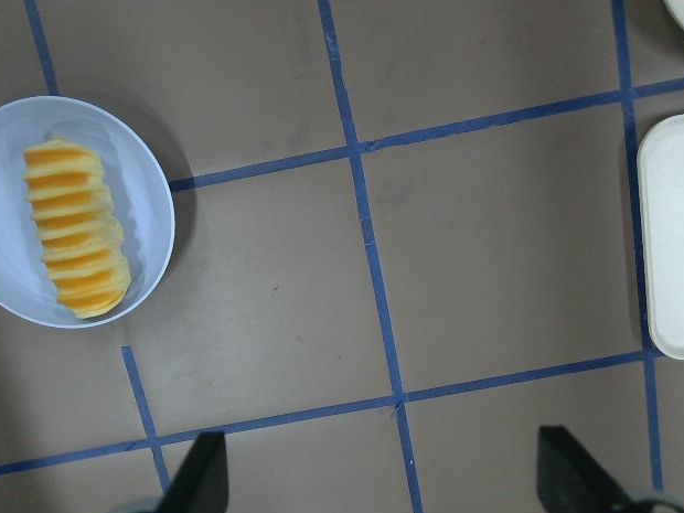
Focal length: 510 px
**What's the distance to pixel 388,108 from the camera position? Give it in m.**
0.443

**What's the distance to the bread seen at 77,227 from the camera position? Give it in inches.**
16.7

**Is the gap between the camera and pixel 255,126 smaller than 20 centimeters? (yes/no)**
No

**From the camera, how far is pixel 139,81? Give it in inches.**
17.4

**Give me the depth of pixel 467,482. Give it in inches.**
20.2

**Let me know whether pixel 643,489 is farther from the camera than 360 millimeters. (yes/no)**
Yes

